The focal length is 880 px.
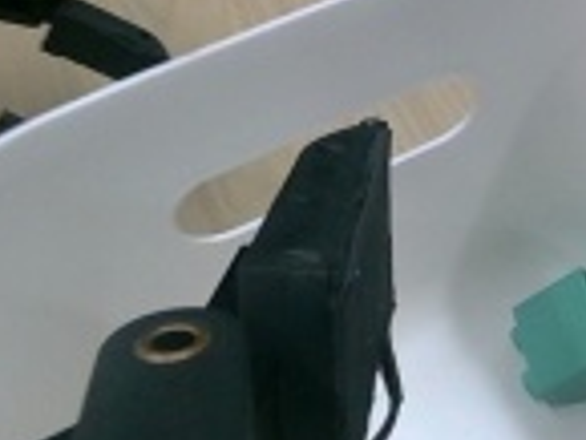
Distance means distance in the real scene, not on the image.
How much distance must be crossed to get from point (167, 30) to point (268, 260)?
35.6cm

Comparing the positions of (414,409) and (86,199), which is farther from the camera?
(414,409)

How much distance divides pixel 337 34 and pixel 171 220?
0.062 meters

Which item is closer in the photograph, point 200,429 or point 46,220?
point 200,429

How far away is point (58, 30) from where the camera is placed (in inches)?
12.54

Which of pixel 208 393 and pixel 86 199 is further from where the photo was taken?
pixel 86 199

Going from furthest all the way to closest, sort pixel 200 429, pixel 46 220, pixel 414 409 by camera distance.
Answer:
pixel 414 409, pixel 46 220, pixel 200 429

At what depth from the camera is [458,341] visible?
0.988 ft

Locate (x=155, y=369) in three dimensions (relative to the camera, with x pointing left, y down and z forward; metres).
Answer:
(0.009, 0.011, 0.069)

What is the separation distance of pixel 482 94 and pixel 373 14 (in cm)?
4.9

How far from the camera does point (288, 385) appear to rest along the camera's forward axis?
0.076 meters

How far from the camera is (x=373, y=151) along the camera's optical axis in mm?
93

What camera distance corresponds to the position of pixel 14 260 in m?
0.201

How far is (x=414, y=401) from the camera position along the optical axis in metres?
0.293

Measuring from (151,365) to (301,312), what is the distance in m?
0.012

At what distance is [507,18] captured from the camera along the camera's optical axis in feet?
0.690

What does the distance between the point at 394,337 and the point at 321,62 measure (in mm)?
127

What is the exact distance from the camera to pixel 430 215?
26.5cm

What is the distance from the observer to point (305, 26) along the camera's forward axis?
0.632 ft

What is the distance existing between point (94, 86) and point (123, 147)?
21.0 cm

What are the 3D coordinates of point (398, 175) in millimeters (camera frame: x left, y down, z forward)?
(-29, -12, 244)

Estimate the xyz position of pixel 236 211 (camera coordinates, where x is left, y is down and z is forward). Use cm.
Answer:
(2.0, -0.4, 35.1)

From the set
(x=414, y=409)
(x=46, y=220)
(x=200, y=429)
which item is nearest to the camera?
(x=200, y=429)
